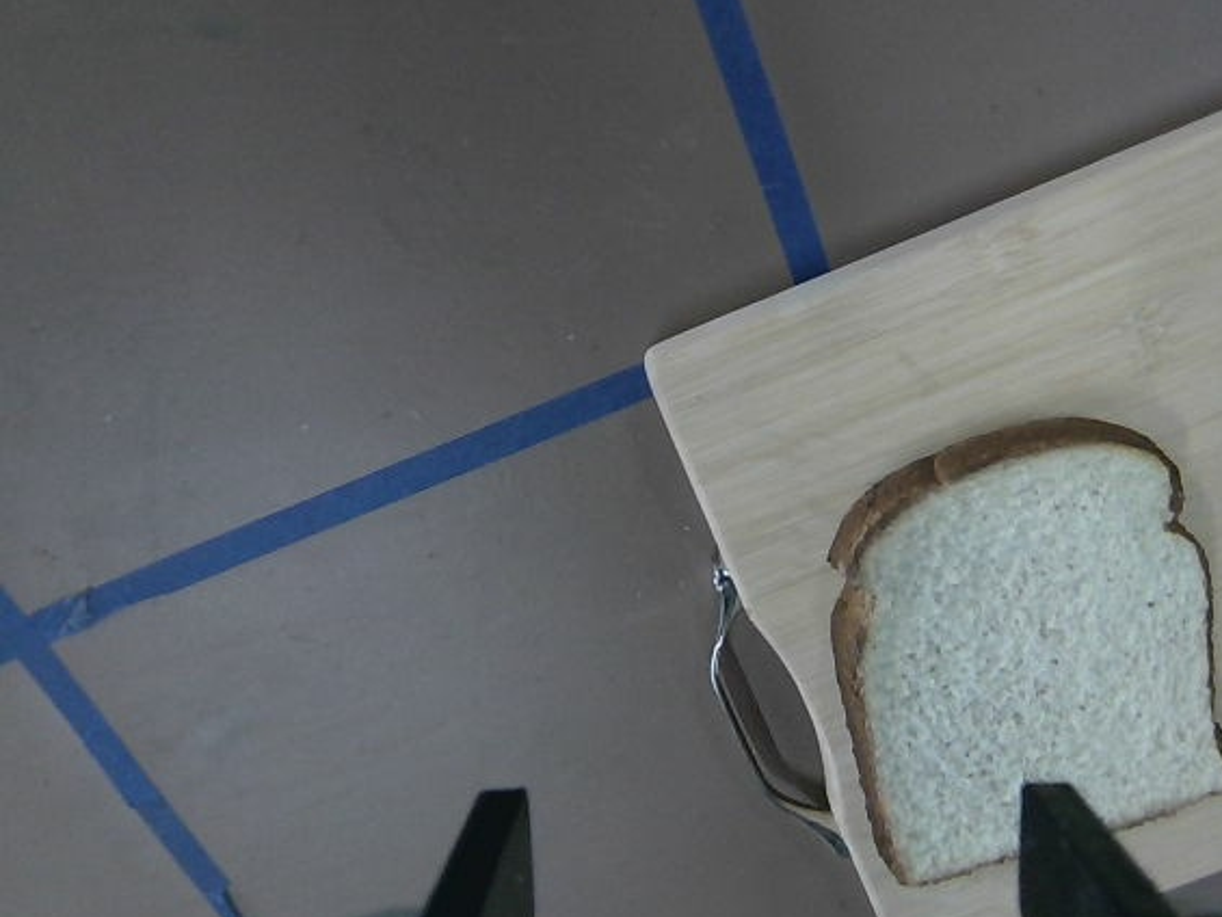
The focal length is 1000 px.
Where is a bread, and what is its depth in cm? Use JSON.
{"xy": [1021, 619], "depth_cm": 27.3}
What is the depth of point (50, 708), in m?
0.284
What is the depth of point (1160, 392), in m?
0.265
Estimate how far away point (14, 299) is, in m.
0.241
